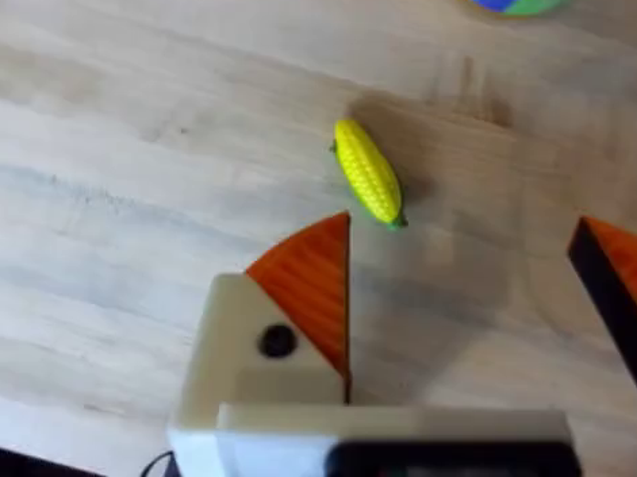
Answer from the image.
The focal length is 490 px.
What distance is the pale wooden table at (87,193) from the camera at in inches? 15.6 inches
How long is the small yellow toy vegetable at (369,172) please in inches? 3.8 inches
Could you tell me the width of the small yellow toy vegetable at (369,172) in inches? 1.4 inches
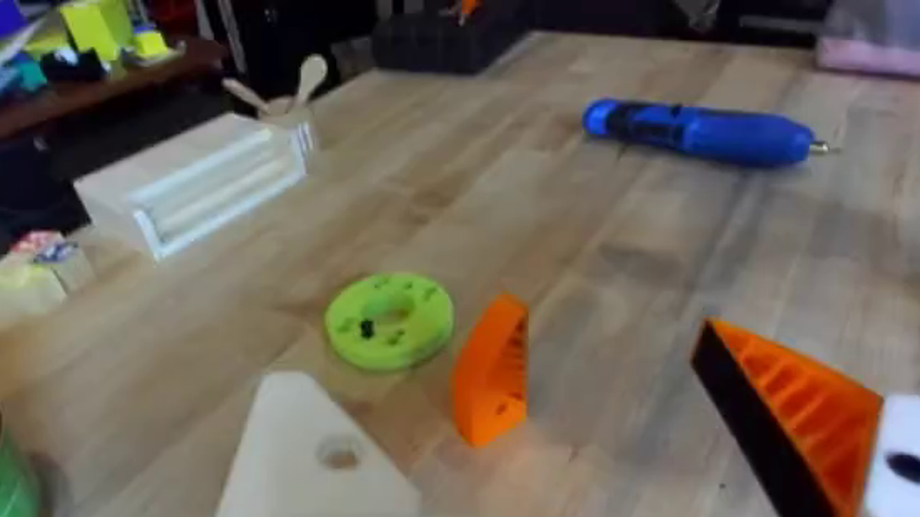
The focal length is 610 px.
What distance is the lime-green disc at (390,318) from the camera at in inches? 17.5 inches
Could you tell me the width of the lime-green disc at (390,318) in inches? 3.6 inches
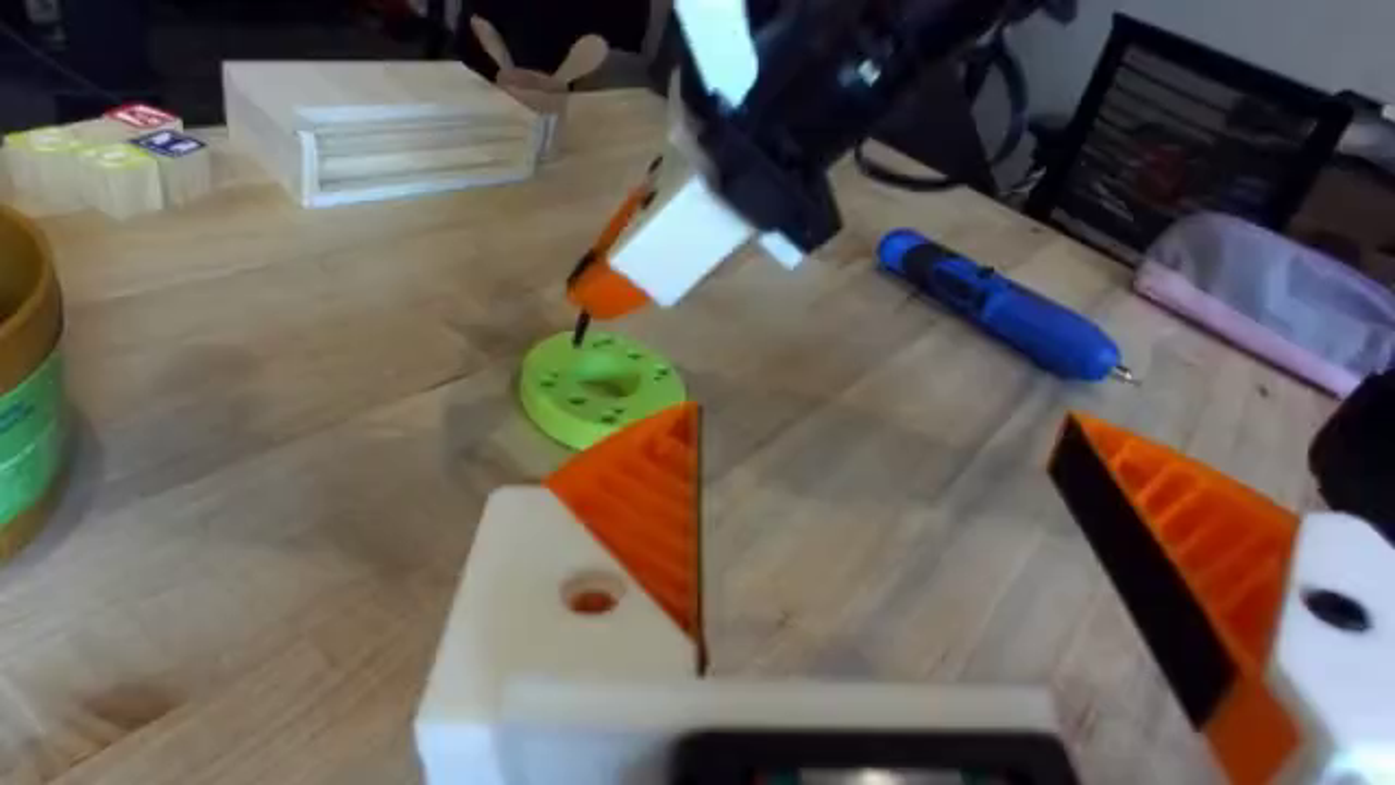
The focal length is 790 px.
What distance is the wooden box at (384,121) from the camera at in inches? 22.0 inches
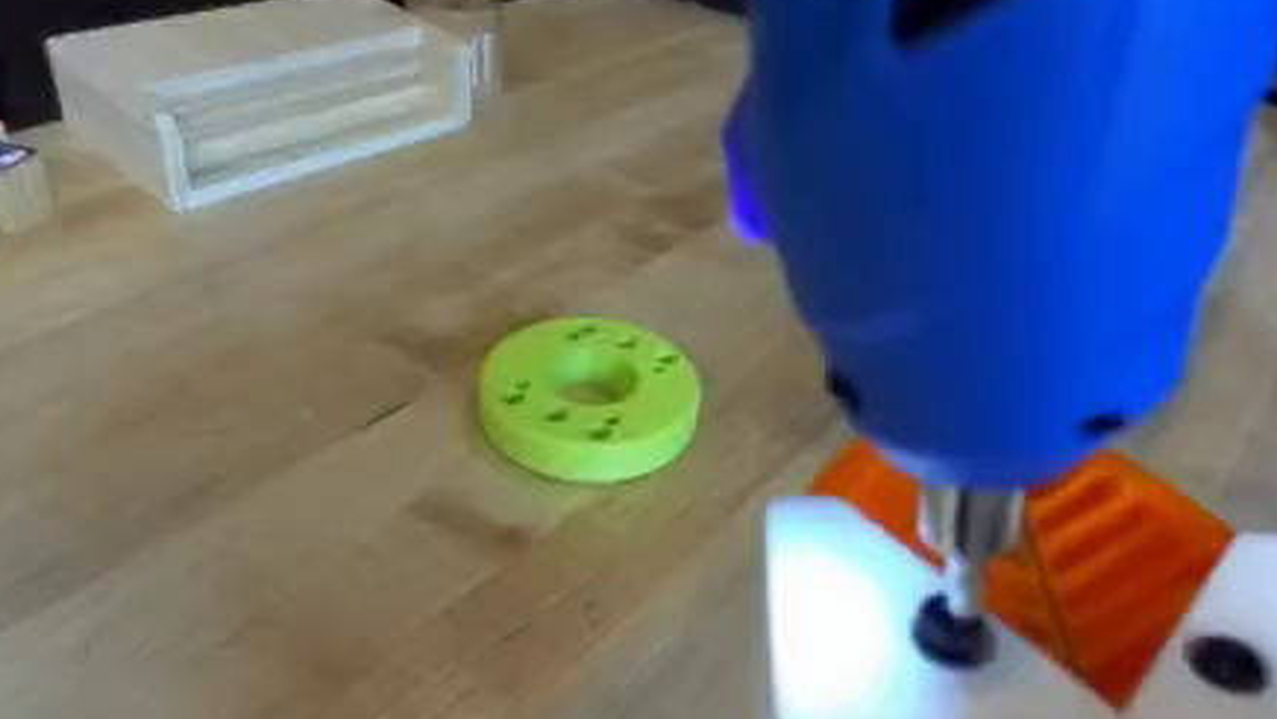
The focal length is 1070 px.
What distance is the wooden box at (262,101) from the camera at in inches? 22.5 inches
